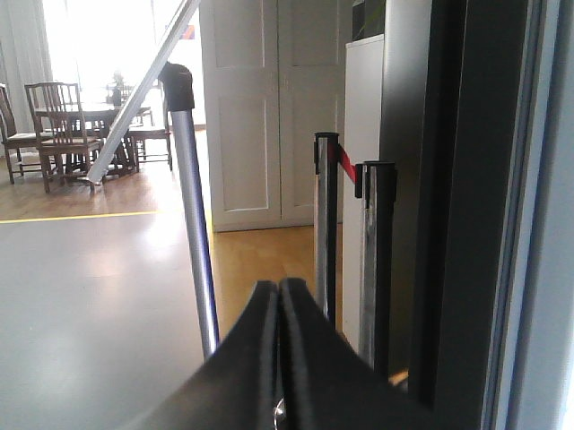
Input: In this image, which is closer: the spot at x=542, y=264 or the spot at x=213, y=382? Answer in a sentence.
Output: The spot at x=213, y=382 is closer.
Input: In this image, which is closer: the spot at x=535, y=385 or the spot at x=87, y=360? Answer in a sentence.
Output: The spot at x=535, y=385 is closer.
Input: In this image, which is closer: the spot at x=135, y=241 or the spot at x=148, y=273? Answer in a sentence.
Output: The spot at x=148, y=273 is closer.
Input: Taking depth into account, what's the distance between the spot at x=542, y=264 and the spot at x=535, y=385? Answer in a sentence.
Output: That's roughly 0.07 meters.
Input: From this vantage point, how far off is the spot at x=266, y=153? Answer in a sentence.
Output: Its depth is about 2.42 meters.
